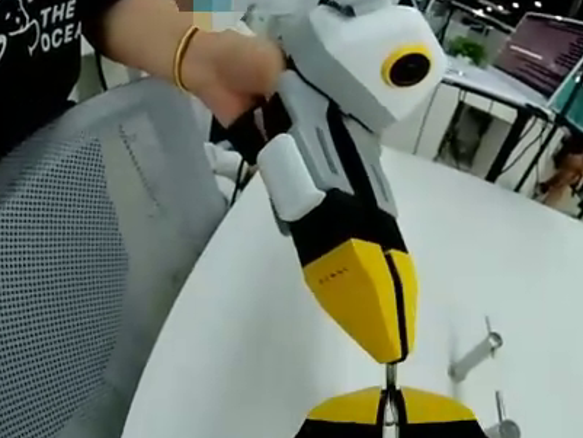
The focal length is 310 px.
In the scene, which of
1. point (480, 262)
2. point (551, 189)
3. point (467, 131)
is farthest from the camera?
point (467, 131)

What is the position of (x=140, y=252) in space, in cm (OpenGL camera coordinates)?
(-14.2, -2.6, -26.0)

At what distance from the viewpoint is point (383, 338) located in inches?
4.04

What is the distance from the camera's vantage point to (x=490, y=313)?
0.870 ft

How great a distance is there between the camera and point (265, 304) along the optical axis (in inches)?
10.15

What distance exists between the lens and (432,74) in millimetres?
139

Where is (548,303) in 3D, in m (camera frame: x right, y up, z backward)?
(0.320, -0.103, -0.278)

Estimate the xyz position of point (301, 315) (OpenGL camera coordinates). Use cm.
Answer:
(0.7, -8.1, -25.3)

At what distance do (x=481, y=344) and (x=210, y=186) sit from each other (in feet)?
1.006

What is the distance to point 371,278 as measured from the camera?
102 millimetres

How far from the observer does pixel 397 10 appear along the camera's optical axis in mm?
116

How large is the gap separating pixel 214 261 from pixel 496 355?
0.289 metres

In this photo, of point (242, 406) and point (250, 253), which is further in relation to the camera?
point (250, 253)

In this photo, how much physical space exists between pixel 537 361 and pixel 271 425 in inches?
10.63

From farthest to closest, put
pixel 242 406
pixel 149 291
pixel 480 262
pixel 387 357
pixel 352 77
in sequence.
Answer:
pixel 480 262
pixel 149 291
pixel 242 406
pixel 352 77
pixel 387 357

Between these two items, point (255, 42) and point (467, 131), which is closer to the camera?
point (255, 42)

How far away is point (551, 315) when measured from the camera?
26.3cm

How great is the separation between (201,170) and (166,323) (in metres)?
0.163

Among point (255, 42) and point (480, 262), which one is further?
point (480, 262)

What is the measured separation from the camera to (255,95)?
162 millimetres

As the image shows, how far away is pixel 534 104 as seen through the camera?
1.386 feet

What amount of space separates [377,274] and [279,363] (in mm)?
149

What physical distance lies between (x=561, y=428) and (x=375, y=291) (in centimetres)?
27.9
